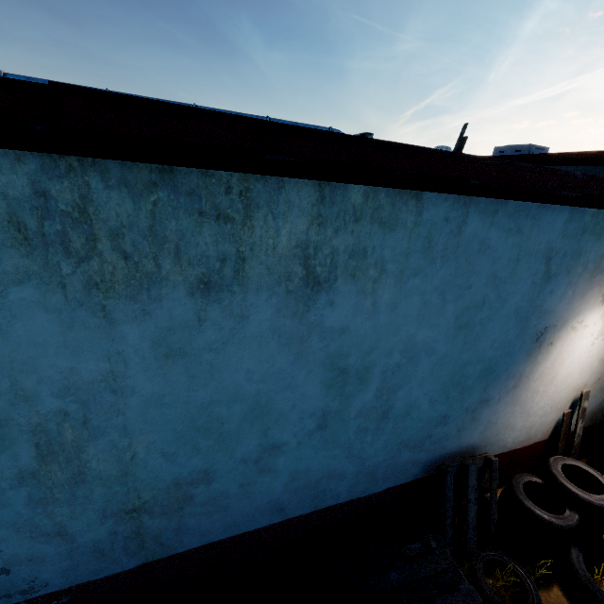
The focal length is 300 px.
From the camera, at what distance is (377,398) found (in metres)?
2.81

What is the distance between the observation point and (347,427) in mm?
2818

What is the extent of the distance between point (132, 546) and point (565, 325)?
4814 mm

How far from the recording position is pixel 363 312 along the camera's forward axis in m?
2.37

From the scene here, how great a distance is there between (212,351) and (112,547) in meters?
1.89

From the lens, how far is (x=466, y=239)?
2447mm

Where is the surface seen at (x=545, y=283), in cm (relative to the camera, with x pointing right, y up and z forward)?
(244, 18, 302)

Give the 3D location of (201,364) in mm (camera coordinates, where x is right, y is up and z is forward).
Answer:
(-687, -429, 2064)

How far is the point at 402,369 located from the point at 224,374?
5.28 feet

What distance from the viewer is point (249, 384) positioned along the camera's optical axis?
2.26 meters

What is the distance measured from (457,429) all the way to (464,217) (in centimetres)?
247

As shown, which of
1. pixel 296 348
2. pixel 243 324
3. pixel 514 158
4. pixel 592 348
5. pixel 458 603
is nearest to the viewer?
pixel 243 324

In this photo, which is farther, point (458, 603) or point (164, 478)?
point (458, 603)

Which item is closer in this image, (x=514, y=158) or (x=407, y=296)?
(x=407, y=296)

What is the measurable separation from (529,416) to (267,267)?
4172mm

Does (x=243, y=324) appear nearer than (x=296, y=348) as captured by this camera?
Yes

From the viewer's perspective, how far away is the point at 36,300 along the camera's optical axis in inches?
62.8

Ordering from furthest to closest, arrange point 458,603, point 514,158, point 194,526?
point 514,158
point 458,603
point 194,526

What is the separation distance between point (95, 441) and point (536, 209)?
384 cm

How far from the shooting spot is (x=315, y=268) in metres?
2.08

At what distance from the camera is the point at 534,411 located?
3965mm

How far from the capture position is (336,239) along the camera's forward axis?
205 cm

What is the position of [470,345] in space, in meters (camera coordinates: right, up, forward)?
(1.66, -0.43, 2.98)
